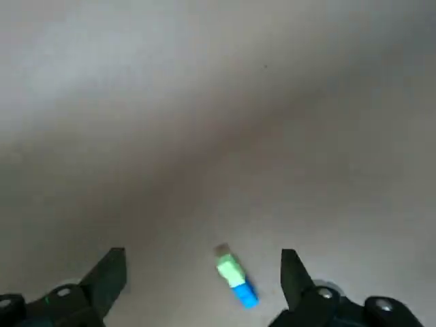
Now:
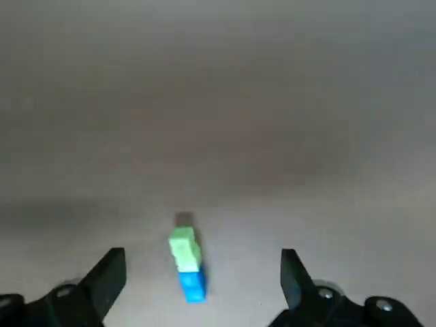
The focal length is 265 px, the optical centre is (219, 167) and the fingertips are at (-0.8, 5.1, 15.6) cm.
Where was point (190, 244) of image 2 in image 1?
[232, 265]
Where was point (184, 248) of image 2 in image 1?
[230, 269]
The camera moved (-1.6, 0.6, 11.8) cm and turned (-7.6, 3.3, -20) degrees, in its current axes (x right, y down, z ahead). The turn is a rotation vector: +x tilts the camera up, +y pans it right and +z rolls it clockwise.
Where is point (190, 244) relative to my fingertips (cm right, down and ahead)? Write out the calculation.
In image 1: (232, 265)
Lens distortion: small
With the camera's turn undone = (232, 265) rotated by (7.6, -3.3, 20) degrees = (190, 224)
Parallax in y = 224 - 244 = -20 px
Pixels from centre = 224 - 167 = 57 px
Depth = (focal length · move down - pixels from centre · move ahead) / parallax = (265 · 0.6 - 57 · 11.8) / (-20) = (159 - 672.6) / (-20) = -513.6 / (-20) = 25.7 cm
Right of the camera = (x - centre x) · depth / focal length = (190 - 219) · 25.7 / 265 = -2.8 cm
Down from the camera = (y - centre y) · depth / focal length = (244 - 167) · 25.7 / 265 = 7.5 cm
From the fingertips = (right, down, depth) - fingertips = (-2.8, 7.5, 25.7) - (-0.8, 5.1, 15.6) = (-2.0, 2.4, 10.1) cm
Is that point where the fingertips would close? no
